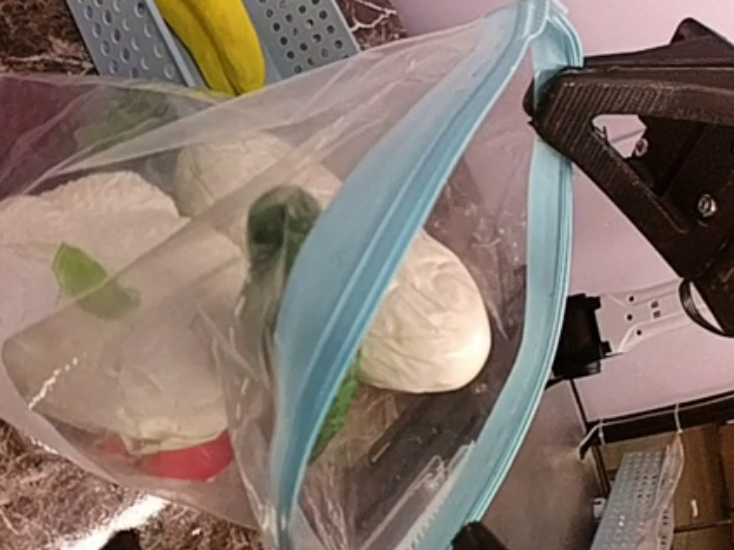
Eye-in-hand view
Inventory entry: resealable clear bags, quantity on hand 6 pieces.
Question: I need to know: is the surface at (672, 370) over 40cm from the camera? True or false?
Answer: true

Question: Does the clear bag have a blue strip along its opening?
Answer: Yes, a light blue strip runs around the bag's opening.

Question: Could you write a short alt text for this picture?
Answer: A clear zip bag holding pale, rounded items and green pieces hangs open beside a black robotic arm.

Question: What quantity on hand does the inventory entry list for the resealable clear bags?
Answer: 6 pieces

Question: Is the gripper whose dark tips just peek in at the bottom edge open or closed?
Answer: It looks open.

